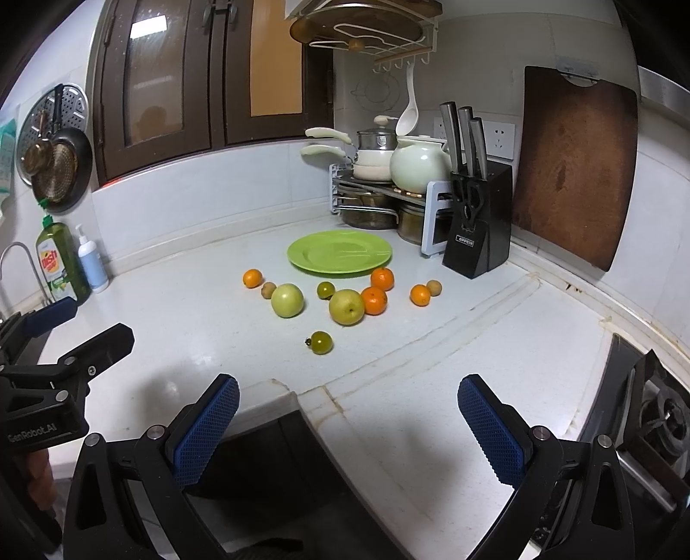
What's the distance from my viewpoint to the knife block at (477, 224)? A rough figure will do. Approx. 0.45m.
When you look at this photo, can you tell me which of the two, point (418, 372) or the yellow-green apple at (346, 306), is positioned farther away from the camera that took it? The yellow-green apple at (346, 306).
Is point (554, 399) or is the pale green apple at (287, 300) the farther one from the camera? The pale green apple at (287, 300).
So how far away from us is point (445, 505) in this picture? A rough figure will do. Approx. 0.17m.
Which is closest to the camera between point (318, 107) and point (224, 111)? Point (224, 111).
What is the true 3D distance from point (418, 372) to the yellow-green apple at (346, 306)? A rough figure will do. Approx. 0.13m.
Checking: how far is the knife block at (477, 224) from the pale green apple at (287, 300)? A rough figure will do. Approx. 0.37m.
